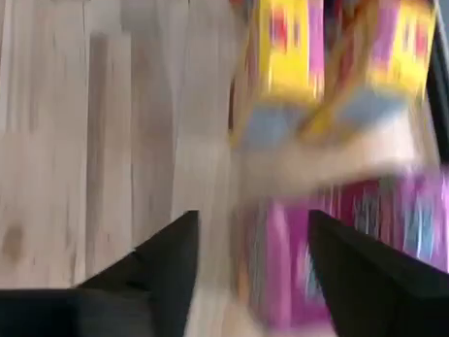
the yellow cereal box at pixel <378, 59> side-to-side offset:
right 8.2 cm
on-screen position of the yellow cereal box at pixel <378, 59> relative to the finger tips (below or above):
above
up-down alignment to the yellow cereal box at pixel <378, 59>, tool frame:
up 5.1 cm
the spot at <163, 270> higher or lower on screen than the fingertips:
lower
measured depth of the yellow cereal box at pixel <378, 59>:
19.4 cm
